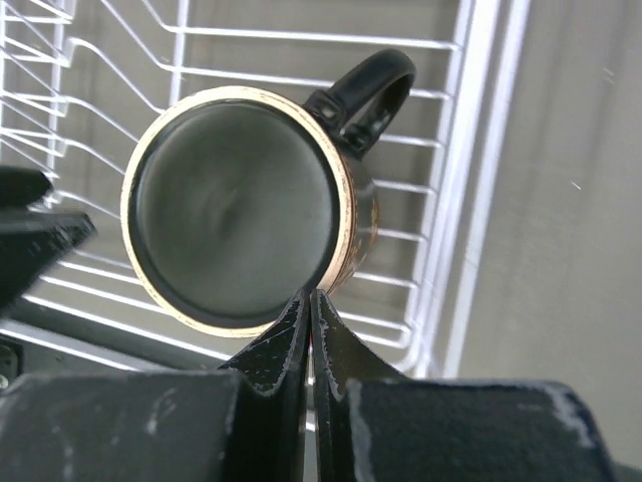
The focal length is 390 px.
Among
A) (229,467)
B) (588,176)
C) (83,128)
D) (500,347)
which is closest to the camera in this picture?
(229,467)

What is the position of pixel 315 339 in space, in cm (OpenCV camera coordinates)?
(-0.1, 2.4, 9.8)

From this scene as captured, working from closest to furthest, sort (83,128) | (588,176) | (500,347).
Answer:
(588,176)
(500,347)
(83,128)

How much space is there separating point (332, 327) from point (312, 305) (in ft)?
0.071

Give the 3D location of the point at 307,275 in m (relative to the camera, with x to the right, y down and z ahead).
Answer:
(-0.005, 0.012, 0.151)

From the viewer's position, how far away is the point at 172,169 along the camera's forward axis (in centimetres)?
16.0

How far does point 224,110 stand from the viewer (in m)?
0.154

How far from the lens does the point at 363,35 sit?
26.7 centimetres

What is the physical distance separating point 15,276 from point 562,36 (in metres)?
0.314

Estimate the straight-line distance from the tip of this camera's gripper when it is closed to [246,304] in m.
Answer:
0.027

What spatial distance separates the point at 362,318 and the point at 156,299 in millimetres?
161

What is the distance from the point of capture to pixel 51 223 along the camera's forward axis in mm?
157

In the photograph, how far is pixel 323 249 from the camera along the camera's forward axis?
0.149 m

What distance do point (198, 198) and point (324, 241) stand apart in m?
0.055

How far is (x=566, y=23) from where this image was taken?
23.6cm

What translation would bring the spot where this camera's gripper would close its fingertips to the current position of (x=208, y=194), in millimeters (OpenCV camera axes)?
(-42, -40, 10)

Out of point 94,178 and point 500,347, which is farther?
point 94,178

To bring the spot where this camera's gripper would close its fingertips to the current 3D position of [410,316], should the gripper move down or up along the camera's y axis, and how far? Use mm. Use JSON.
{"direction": "down", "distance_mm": 31}

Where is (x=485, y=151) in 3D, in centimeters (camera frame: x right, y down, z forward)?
(10.7, -6.1, 25.5)

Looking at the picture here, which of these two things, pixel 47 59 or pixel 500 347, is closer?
pixel 500 347

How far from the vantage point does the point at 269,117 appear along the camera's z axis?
0.493 feet

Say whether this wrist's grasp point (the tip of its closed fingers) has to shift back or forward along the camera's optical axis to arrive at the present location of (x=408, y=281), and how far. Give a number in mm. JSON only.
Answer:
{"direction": "forward", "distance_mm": 127}

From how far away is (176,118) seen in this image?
0.516 feet

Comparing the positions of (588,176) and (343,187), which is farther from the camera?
(588,176)

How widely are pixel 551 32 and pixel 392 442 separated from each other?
287 mm

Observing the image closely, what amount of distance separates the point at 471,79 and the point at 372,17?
0.079 meters

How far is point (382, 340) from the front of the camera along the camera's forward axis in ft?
0.936
